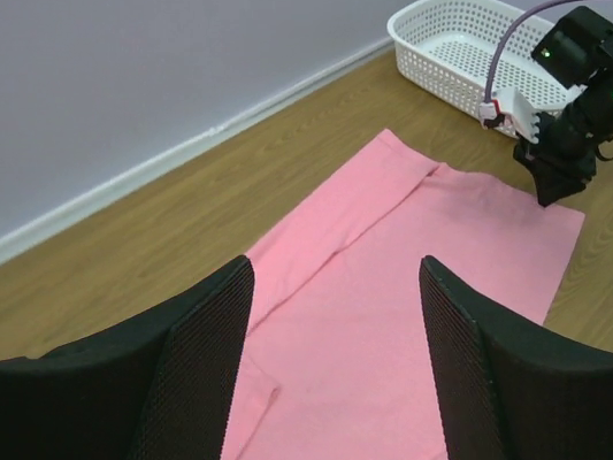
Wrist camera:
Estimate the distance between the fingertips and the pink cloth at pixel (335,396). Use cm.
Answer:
roughly 36.7 cm
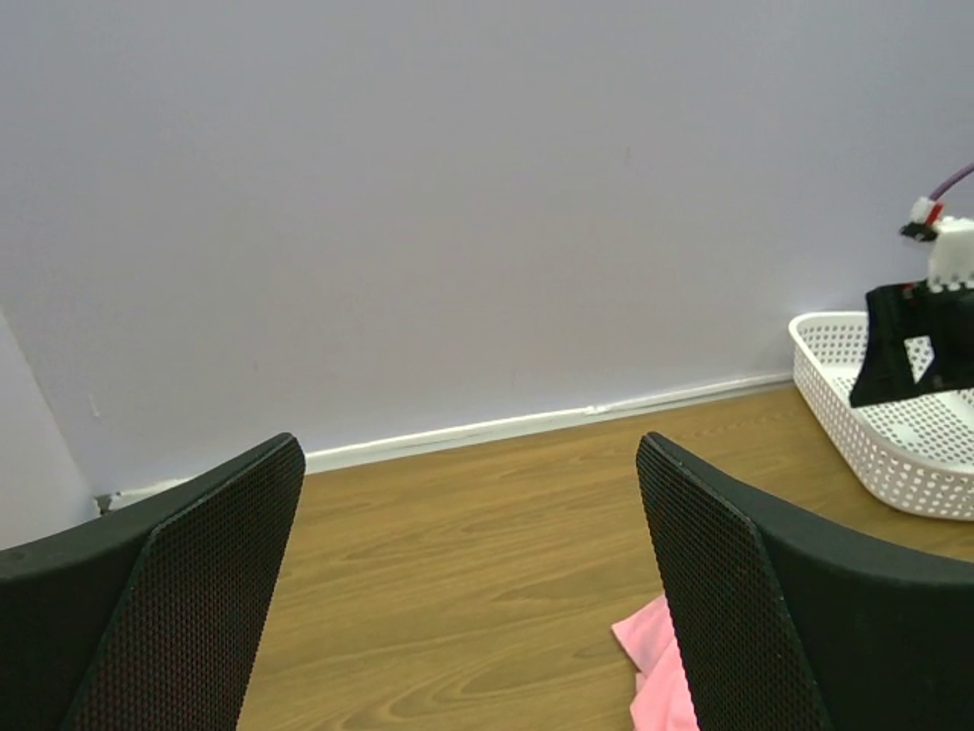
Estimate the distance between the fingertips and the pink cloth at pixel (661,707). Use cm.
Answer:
roughly 36.2 cm
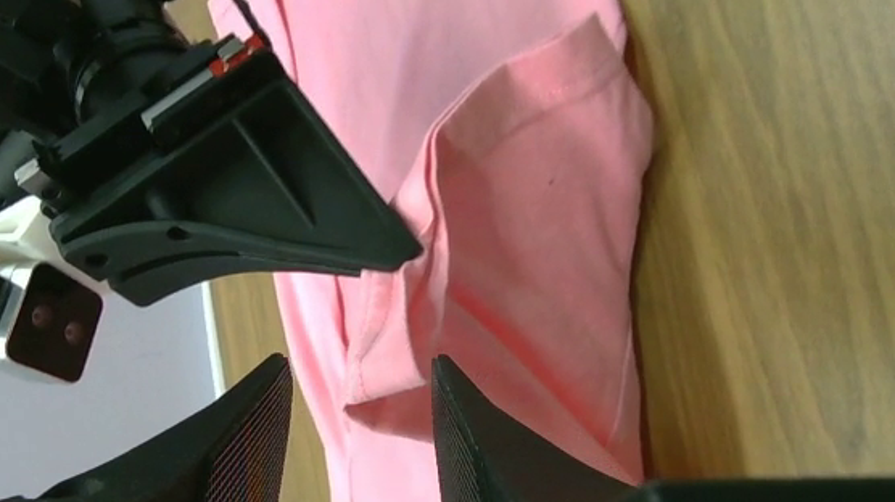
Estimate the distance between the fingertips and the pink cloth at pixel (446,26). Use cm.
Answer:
roughly 24.4 cm
